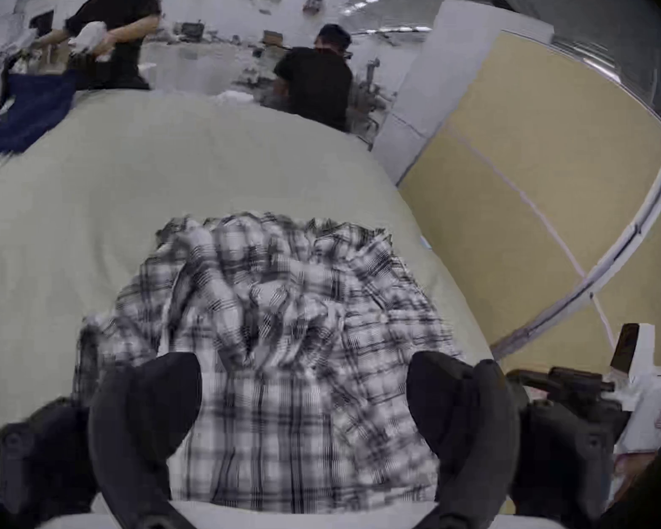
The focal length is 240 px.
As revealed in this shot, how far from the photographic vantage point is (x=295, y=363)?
0.250 meters

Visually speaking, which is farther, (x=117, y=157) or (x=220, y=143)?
(x=220, y=143)

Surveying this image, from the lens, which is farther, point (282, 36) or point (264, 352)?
point (282, 36)

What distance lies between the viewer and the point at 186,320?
8.47 inches

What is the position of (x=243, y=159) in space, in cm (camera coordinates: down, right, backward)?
(-25.0, -20.5, -50.5)

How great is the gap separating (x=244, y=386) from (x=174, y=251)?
0.180 m

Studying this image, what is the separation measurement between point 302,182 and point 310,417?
48.9 centimetres

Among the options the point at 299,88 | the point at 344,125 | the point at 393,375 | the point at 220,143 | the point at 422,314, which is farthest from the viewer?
the point at 344,125

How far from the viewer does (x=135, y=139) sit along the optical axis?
0.387m

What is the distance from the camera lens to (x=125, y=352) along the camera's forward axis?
176 millimetres

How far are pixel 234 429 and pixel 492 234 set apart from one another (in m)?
0.977

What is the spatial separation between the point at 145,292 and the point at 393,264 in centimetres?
38.2

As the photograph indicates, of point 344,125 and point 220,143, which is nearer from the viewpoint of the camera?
point 220,143

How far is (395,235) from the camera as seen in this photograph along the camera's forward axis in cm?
57.8

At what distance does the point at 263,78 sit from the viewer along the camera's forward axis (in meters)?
3.019

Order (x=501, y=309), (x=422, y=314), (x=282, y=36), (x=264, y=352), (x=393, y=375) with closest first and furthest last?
(x=264, y=352) → (x=393, y=375) → (x=422, y=314) → (x=501, y=309) → (x=282, y=36)

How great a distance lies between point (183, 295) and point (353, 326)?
0.719 ft

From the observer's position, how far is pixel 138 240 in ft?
0.877

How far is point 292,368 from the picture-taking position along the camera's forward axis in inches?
9.66

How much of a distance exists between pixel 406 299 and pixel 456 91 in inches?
63.40

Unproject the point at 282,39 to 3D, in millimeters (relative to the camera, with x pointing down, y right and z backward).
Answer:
(-3436, -643, -2503)

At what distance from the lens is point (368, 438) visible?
0.787ft

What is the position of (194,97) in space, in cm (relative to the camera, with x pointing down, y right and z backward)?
(-62.8, -50.2, -64.9)
